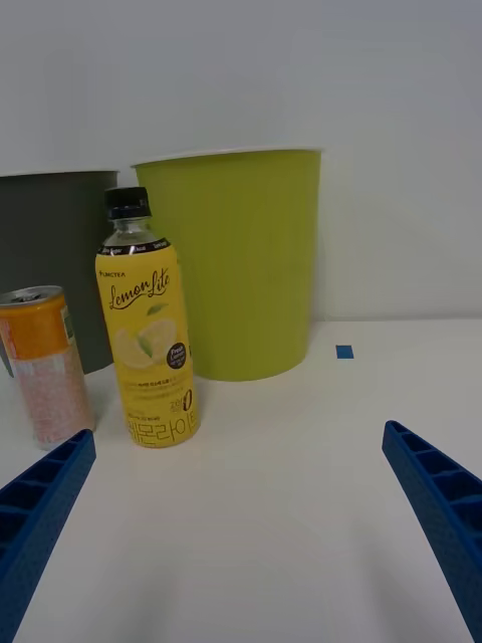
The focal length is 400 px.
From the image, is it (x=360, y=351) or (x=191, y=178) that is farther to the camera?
(x=360, y=351)

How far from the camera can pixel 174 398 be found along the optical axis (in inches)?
12.47

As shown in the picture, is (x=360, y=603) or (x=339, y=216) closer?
(x=360, y=603)

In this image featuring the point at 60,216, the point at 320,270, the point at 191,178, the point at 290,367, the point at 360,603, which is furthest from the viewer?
the point at 320,270

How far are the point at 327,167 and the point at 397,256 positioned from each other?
15.3 cm

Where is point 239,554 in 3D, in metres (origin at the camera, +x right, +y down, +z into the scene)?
(0.000, 0.136, 0.230)

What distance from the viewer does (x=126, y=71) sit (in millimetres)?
487

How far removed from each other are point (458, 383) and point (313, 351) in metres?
0.16

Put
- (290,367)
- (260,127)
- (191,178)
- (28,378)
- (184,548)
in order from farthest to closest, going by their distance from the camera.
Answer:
(260,127), (290,367), (191,178), (28,378), (184,548)

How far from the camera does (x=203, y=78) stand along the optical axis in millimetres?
480

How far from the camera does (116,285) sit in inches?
10.99

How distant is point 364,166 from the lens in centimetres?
49.8

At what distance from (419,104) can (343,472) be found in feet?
1.42

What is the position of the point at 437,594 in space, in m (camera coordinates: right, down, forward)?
(0.101, 0.139, 0.199)

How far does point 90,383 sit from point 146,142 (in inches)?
12.55

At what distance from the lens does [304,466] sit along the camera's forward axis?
29.5 centimetres

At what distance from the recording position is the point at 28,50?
48.9 centimetres

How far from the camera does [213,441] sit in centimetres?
33.3

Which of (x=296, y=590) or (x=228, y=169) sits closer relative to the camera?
(x=296, y=590)

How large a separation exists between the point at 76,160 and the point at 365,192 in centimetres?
39.1

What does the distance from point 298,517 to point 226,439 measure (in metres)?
0.10

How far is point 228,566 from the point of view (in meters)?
0.22

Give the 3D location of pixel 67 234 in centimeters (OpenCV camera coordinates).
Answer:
(-17.9, -9.2, 40.8)
